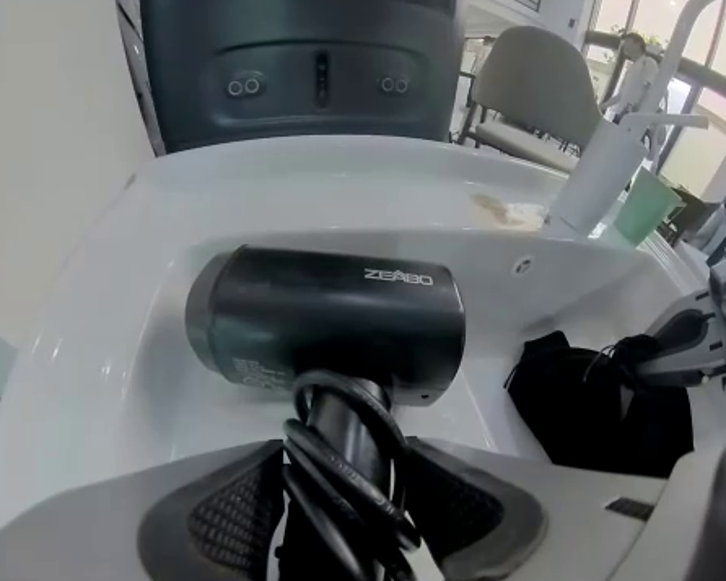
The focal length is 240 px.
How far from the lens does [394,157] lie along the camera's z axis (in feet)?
0.690

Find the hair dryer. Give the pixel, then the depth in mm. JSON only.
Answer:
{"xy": [328, 319], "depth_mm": 101}

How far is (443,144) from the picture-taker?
22.4 cm

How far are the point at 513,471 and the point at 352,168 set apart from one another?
0.221 meters

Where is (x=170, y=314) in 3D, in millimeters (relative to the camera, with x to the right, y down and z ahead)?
(-122, 13, 129)

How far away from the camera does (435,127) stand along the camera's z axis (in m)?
0.438

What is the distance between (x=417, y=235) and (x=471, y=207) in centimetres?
6.8

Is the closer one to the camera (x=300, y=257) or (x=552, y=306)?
(x=300, y=257)

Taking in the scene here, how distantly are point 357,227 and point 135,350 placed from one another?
15.5 centimetres

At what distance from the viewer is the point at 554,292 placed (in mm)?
253

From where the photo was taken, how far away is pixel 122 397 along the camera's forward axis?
86 mm

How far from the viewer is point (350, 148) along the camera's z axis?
0.668ft

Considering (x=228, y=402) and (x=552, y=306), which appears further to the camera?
(x=552, y=306)

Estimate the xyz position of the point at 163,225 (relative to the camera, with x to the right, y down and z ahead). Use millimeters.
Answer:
(-140, -50, 143)

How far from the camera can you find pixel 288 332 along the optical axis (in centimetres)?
10.1

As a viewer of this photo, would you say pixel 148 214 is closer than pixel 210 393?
No

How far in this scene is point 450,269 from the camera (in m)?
0.198

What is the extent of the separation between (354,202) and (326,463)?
0.163 m
